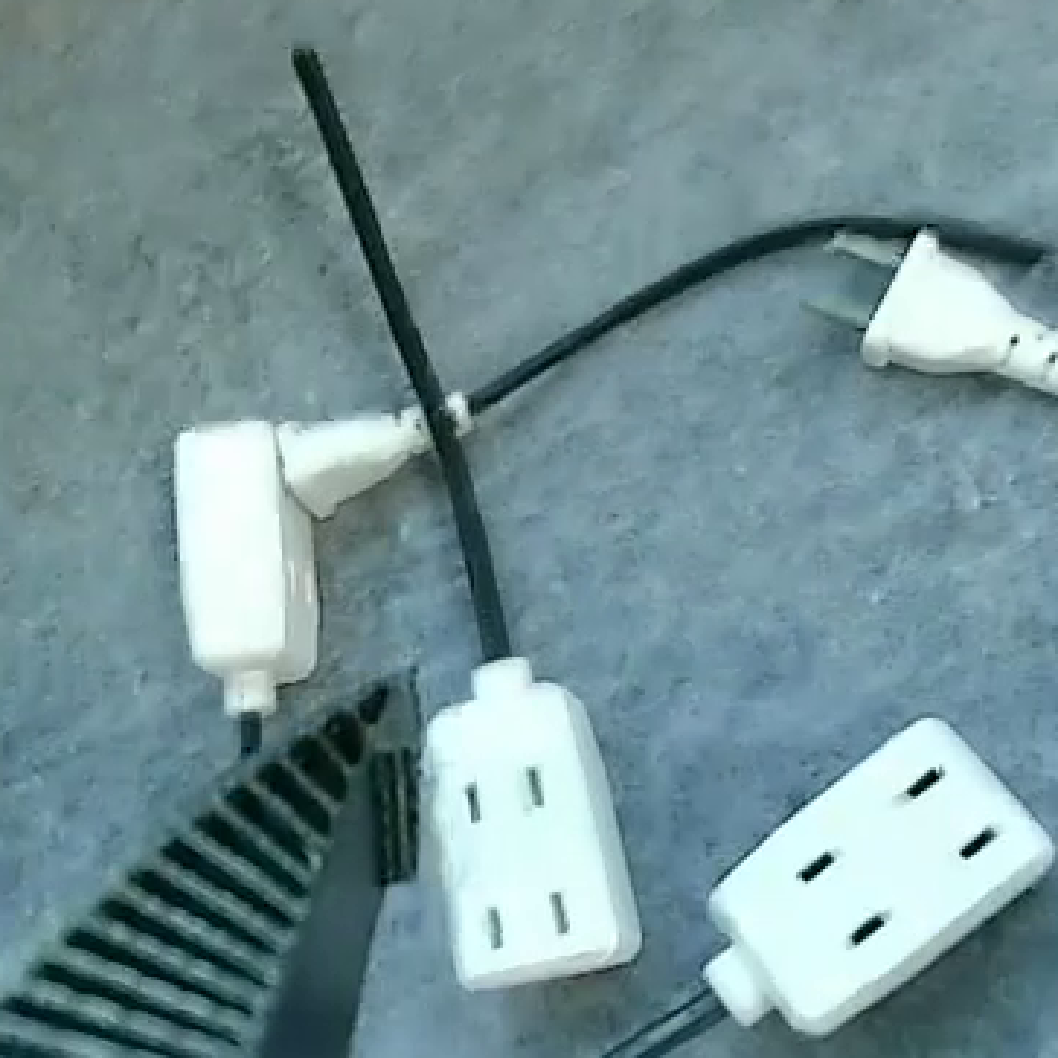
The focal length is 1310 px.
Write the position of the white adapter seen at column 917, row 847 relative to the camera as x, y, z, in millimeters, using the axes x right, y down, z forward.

76, 54, 220

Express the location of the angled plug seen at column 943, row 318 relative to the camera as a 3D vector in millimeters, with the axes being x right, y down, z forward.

95, -41, 263

